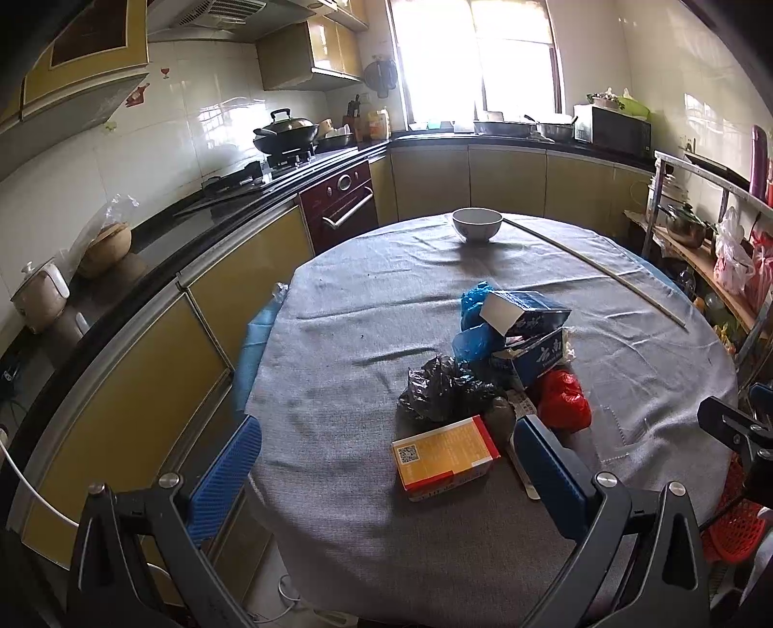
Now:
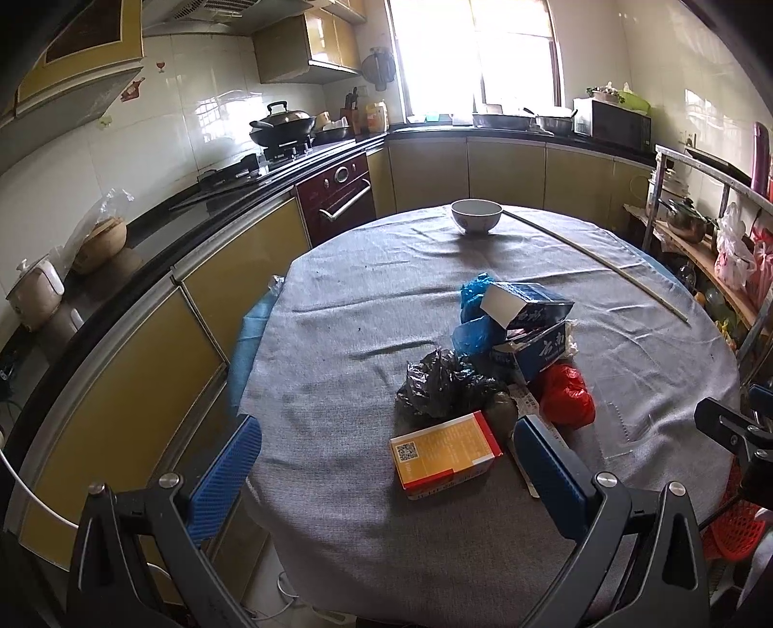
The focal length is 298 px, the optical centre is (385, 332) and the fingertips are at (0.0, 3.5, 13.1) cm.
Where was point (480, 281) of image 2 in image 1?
[480, 290]
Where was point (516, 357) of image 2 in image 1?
[514, 363]
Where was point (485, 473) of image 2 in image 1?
[484, 475]
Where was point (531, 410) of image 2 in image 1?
[530, 414]
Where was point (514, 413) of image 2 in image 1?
[512, 417]
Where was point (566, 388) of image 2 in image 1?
[563, 393]
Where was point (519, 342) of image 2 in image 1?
[517, 349]
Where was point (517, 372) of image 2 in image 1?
[515, 378]
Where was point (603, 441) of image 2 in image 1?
[600, 445]
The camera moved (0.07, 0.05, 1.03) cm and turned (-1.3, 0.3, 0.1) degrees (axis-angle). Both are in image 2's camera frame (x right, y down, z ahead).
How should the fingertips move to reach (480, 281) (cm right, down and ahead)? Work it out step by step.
Same point in image 1: (480, 290)
Lens distortion: small
Corrected for the turn = (480, 290) rotated by (1.3, -0.3, -0.1) degrees = (479, 283)
Disparity in y = 283 − 281 = 2 px, too small to triangulate
Estimated depth ≈ 35.2 cm
Right of the camera ≈ 11.7 cm
Down from the camera ≈ -6.2 cm
Offset = (right, down, depth) − fingertips = (11.7, -6.2, 35.2) − (0.0, 3.5, 13.1) = (11.7, -9.7, 22.1) cm
If I closed now, would that point be between the fingertips? no
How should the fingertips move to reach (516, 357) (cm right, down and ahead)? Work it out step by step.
Same point in image 1: (514, 363)
Lens distortion: small
Corrected for the turn = (514, 363) rotated by (1.3, -0.3, -0.1) degrees = (512, 356)
Disparity in x = 512 − 516 = -4 px, too small to triangulate
Estimated depth ≈ 26.0 cm
Right of the camera ≈ 12.3 cm
Down from the camera ≈ 2.4 cm
Offset = (right, down, depth) − fingertips = (12.3, 2.4, 26.0) − (0.0, 3.5, 13.1) = (12.3, -1.1, 12.9) cm
If I closed now, would that point be between the fingertips? no
